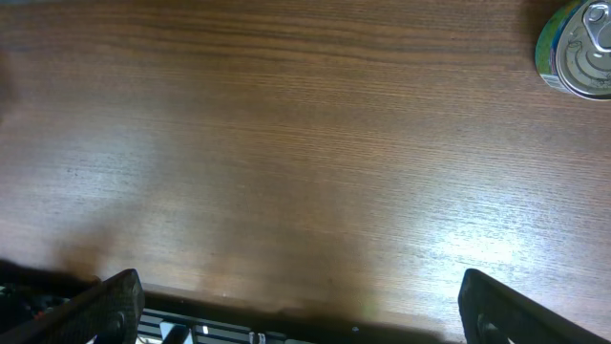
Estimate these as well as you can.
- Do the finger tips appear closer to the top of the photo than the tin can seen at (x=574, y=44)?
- No.
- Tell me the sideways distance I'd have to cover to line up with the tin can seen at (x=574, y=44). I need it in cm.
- Right by 18.6cm.
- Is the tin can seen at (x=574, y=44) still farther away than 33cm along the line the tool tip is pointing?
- No.
